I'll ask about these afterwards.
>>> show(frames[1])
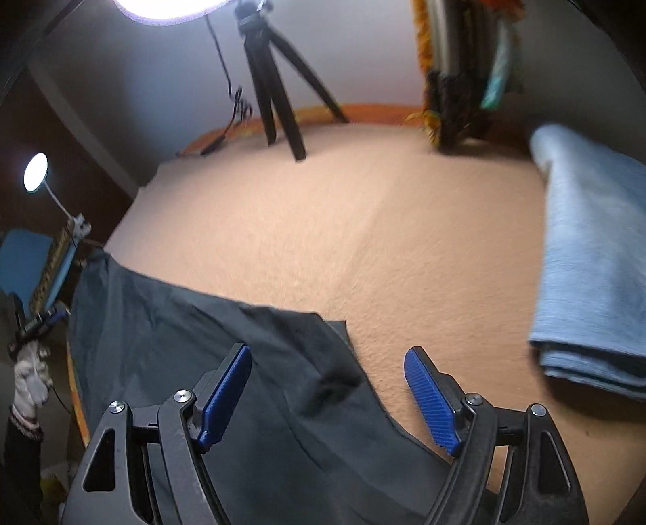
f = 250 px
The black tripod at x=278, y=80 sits 19.6 centimetres from the camera.
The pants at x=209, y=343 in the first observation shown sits 16.7 centimetres from the camera.
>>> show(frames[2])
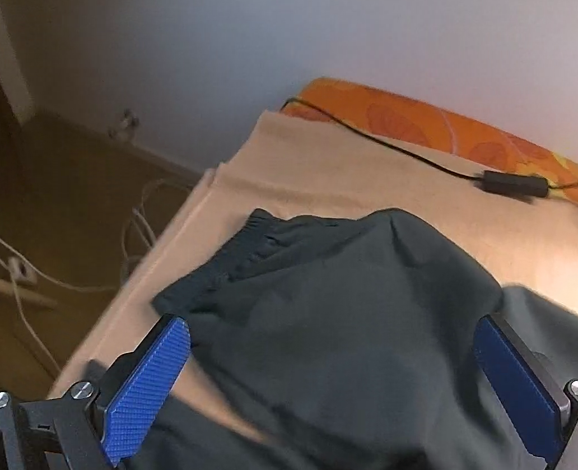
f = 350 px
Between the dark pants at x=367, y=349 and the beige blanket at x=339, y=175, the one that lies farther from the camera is the beige blanket.
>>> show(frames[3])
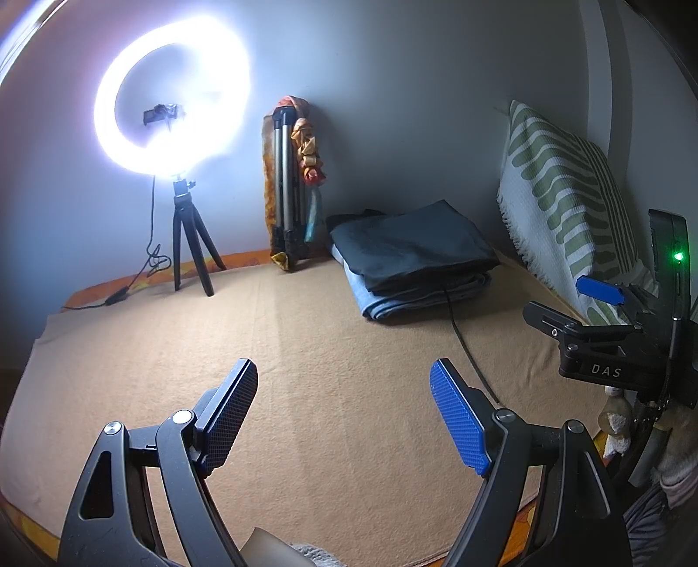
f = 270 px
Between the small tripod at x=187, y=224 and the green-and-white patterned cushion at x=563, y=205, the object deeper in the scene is the green-and-white patterned cushion.
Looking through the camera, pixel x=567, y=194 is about 39.6 centimetres away.
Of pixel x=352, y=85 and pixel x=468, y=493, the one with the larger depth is pixel x=352, y=85.
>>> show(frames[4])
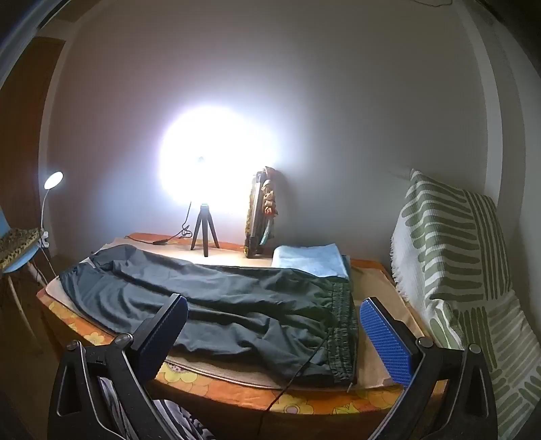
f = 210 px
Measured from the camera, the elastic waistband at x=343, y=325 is 41.2 centimetres away.
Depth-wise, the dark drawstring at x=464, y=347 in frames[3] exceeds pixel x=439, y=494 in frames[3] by 14.6 centimetres.
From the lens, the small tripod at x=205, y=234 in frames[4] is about 72.8 centimetres away.
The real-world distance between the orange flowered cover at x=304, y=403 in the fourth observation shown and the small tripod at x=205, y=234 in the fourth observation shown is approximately 62.3 centimetres.
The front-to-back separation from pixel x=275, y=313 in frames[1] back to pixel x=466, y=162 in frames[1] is 2.8 centimetres.
